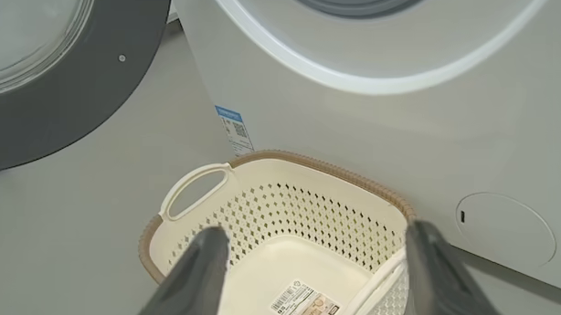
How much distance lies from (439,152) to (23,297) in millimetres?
649

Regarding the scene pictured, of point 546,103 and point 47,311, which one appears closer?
point 546,103

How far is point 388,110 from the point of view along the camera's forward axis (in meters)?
0.484

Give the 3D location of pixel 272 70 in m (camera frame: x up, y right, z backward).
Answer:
(0.111, -0.009, -0.587)

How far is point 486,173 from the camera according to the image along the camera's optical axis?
0.439 meters

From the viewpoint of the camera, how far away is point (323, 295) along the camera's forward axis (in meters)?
0.565

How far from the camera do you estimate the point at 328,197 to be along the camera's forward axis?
575 mm

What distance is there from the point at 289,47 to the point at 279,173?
0.536 ft

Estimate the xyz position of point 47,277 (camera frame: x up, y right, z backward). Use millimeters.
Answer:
(-189, -367, -736)

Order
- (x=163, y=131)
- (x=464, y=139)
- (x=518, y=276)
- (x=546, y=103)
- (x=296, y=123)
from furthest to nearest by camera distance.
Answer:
(x=163, y=131) → (x=296, y=123) → (x=518, y=276) → (x=464, y=139) → (x=546, y=103)

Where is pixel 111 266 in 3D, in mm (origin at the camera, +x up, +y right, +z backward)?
(-169, -261, -718)

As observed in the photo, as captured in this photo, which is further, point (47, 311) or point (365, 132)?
point (47, 311)

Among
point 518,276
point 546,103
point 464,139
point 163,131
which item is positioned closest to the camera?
point 546,103

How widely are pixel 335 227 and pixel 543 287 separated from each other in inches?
10.17

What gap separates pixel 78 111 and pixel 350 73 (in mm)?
319

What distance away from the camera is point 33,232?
844 millimetres

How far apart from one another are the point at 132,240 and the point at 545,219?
1.973 ft

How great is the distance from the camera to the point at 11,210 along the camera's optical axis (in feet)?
3.049

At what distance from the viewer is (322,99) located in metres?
0.551

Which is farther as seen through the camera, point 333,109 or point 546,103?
point 333,109

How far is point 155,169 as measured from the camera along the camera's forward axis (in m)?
0.910

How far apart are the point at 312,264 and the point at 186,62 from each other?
2.891ft

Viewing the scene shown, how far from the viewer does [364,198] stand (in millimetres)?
518
